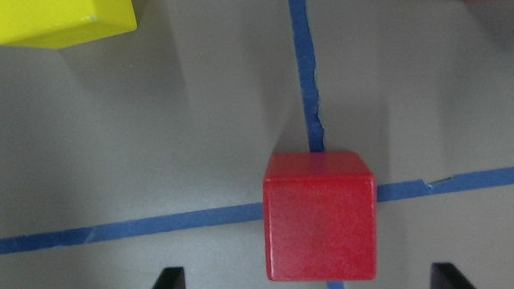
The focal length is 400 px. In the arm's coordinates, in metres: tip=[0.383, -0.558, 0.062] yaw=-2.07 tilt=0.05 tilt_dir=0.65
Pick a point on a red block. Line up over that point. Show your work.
Red block: pixel (319, 215)
Going straight down, the gripper lands at: (304, 255)
Offset right in the picture ≈ 0.007 m
Offset up in the picture ≈ 0.019 m
Picture right, in the arm's axes = (cos(yaw), sin(yaw)) = (cos(-2.07), sin(-2.07)) = (-0.479, -0.878)
Picture up, in the arm's axes = (-sin(yaw), cos(yaw)) = (0.878, -0.479)
Move = offset right · picture right + offset up · picture up = 0.007 · (-0.479, -0.878) + 0.019 · (0.878, -0.479) = (0.013, -0.015) m
Goal = tip + move = (0.383, -0.558) + (0.013, -0.015) = (0.396, -0.573) m
Length of the move = √(0.013² + (-0.015)²) = 0.01985 m
Lined up before the move (within 0.02 m)? 0.01985 < 0.02, so yes
